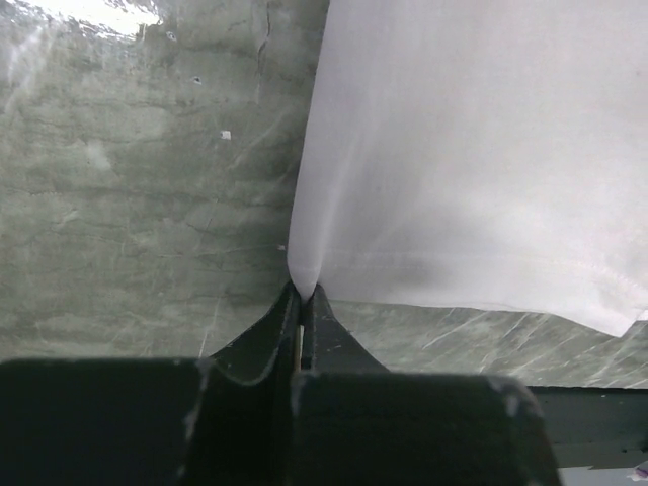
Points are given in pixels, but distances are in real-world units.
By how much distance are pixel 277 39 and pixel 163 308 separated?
0.102 m

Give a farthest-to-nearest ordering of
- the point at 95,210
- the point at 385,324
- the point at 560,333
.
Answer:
the point at 560,333, the point at 385,324, the point at 95,210

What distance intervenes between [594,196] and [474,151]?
0.054 metres

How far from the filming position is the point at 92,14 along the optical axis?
85mm

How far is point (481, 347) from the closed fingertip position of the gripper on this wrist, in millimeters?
108

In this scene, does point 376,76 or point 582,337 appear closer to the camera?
point 376,76

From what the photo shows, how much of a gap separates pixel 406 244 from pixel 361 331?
0.180 ft

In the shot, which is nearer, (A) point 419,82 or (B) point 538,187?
(A) point 419,82

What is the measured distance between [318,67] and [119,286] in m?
0.098

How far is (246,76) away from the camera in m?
0.098

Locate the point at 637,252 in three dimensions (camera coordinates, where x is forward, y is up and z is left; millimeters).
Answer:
(158, -3, -127)

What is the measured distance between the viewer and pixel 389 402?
32mm

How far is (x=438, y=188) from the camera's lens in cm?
12.6

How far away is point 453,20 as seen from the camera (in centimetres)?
9.7

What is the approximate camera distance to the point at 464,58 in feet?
0.336

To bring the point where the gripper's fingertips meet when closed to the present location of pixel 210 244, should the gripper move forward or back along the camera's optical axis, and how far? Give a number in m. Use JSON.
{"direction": "back", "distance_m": 0.019}

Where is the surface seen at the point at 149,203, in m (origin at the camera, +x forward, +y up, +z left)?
(0.117, 0.013, 0.051)

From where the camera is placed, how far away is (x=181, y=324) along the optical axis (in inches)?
6.05

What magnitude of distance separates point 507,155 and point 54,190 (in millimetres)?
134

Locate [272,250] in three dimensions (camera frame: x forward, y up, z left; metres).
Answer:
(0.137, -0.002, 0.017)

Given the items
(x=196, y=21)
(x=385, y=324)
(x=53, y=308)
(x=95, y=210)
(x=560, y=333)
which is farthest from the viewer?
(x=560, y=333)

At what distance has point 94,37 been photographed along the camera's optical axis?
0.287 ft

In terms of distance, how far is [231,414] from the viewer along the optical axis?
4.6cm

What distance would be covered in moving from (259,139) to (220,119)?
0.038 feet

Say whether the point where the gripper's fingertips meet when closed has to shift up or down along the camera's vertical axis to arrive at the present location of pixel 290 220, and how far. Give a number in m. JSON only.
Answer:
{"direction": "up", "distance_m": 0.026}

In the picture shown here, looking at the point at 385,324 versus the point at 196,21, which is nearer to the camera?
the point at 196,21

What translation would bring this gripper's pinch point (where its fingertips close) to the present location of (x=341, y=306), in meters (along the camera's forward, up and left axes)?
(0.012, -0.007, -0.014)
